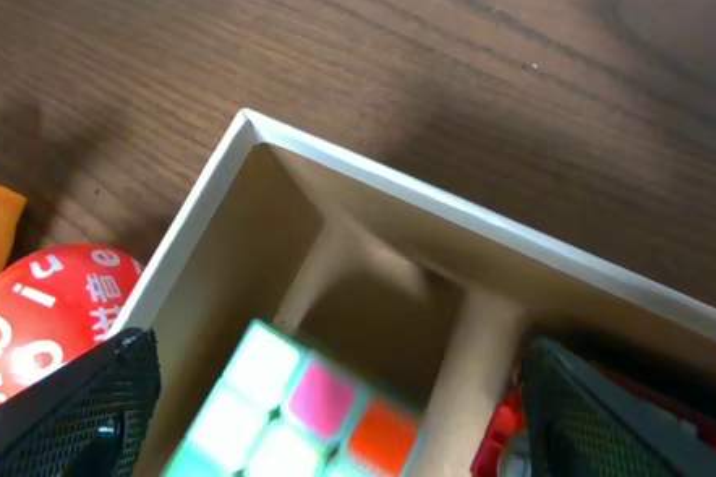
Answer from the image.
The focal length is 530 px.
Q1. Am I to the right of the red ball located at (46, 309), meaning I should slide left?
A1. Yes.

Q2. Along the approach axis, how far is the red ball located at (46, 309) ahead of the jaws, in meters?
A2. Looks like 0.057 m.

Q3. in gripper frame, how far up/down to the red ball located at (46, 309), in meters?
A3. It's 0.030 m down.

